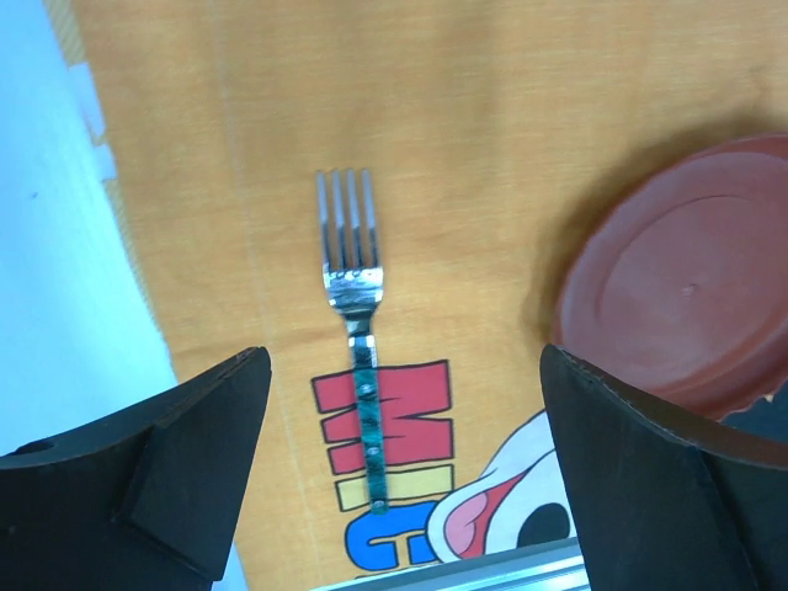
Prompt: Gripper tips nearest to the plate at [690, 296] or the fork? Reply in plain English.
Response: Given the plate and the fork, the closer one to the gripper is the fork.

